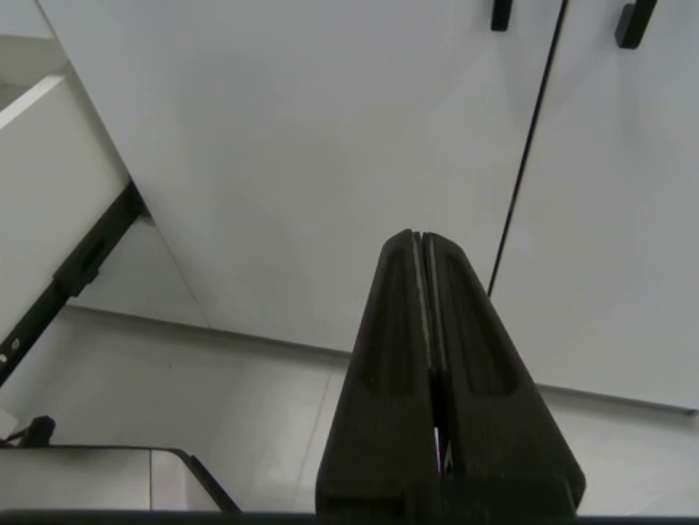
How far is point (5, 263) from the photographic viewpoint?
17.17 inches

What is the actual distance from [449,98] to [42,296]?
41.9 centimetres

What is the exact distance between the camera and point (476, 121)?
15.55 inches

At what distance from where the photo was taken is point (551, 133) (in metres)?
0.39

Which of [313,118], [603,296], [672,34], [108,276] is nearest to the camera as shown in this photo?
[672,34]

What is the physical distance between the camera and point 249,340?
850 mm

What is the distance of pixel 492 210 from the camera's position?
0.47 m

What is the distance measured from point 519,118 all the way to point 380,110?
0.12m

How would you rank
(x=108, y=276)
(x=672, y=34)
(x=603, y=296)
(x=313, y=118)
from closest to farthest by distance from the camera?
(x=672, y=34)
(x=313, y=118)
(x=603, y=296)
(x=108, y=276)

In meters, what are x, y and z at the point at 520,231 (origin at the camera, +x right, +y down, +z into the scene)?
(0.177, -0.032, 0.482)

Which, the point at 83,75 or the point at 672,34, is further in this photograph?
the point at 83,75

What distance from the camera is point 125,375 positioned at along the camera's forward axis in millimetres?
825

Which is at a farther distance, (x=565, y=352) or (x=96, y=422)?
(x=96, y=422)

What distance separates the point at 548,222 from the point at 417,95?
19.0 cm

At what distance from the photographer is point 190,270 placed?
0.65 m

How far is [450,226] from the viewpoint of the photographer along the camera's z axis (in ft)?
1.62

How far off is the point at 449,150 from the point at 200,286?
0.41 m

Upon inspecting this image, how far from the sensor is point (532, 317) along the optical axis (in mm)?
580

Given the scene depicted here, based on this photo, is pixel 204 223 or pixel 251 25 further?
pixel 204 223

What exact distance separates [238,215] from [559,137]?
1.114 ft

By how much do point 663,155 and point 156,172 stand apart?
0.48 meters

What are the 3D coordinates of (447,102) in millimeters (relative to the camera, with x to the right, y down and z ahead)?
(81, -131, 387)

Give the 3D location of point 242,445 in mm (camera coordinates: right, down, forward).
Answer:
(-160, 276, 731)
